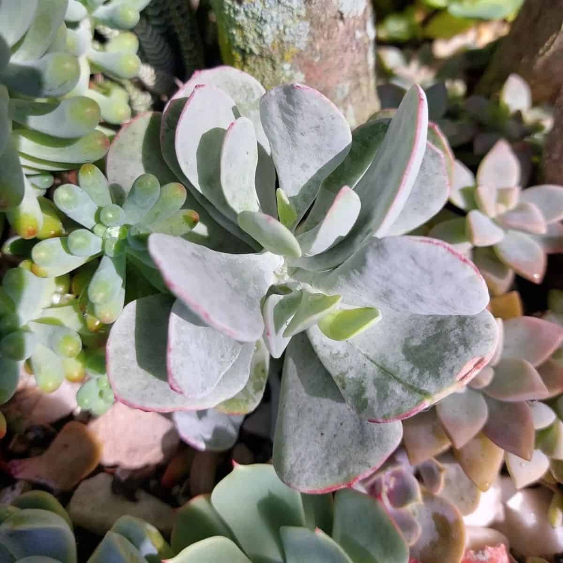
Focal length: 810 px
closer to viewer pixel (264, 48) vs the pink-tinged succulent leaf seen at (406, 360): The pink-tinged succulent leaf seen at (406, 360)
pixel (7, 384) range from camera: 44 centimetres
additional distance pixel (345, 91) beyond pixel (272, 3): 9 centimetres
distance from the pink-tinged succulent leaf seen at (406, 360) to pixel (264, 48): 21 centimetres
dist pixel (7, 384) to pixel (345, 91): 29 centimetres
